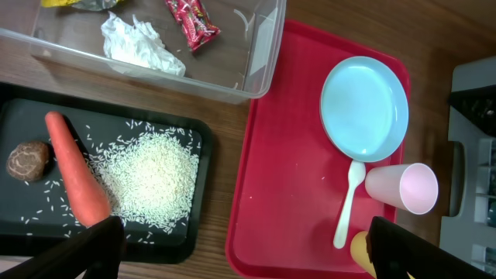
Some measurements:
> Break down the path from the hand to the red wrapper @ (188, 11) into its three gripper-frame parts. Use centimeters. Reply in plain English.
You'd move 8.4 cm left, 8.0 cm up and 32.3 cm forward.
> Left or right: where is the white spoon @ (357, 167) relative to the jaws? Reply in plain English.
Right, no doubt.
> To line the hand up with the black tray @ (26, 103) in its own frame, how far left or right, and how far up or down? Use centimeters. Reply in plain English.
The alignment correction needed for the black tray @ (26, 103) in the gripper frame is 27.8 cm left and 2.4 cm down.
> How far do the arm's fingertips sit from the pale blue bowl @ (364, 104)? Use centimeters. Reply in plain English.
42.6 cm in a straight line.
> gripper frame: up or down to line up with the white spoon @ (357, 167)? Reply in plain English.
For pointing at the white spoon @ (357, 167), the required vertical shift in the tool frame is down.
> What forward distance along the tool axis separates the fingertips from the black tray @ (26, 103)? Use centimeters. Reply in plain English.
Something like 22.9 cm.
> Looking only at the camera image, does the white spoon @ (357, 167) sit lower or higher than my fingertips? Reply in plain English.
In the camera image, the white spoon @ (357, 167) appears higher than the fingertips.
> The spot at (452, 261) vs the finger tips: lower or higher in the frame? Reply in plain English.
In the frame, the spot at (452, 261) appears lower than the finger tips.
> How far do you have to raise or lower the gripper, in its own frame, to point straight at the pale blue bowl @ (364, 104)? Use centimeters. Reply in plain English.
In the end effector's frame, the vertical correction needed to align with the pale blue bowl @ (364, 104) is 6.9 cm down.
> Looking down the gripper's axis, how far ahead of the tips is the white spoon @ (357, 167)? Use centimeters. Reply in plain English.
29.9 cm from the fingertips.
